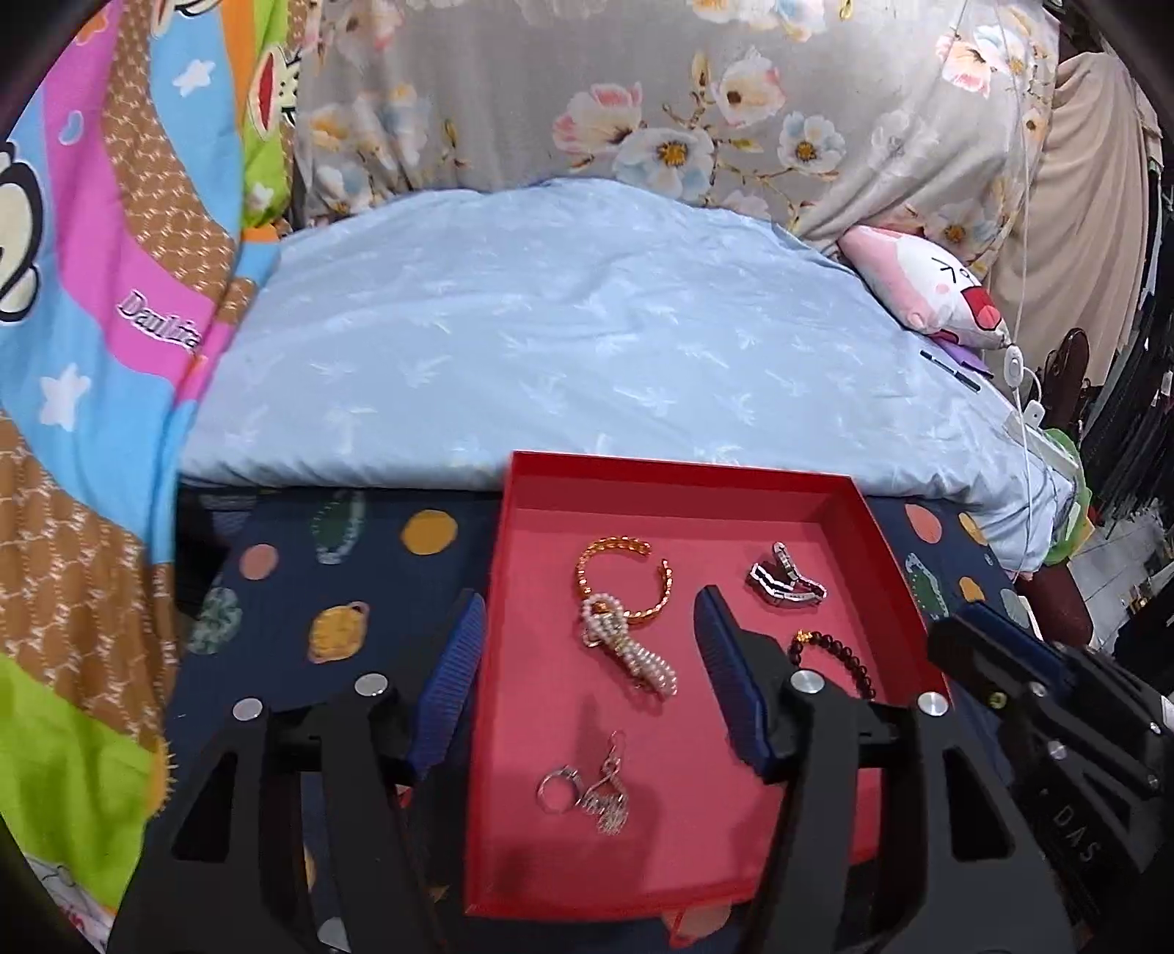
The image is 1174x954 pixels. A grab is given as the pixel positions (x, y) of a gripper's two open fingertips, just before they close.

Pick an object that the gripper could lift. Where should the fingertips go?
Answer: [[592, 670], [650, 638]]

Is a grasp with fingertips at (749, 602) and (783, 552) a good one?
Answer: Yes

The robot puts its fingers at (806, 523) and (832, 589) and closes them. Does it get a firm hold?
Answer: No

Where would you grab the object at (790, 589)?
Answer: [[764, 537], [795, 629]]

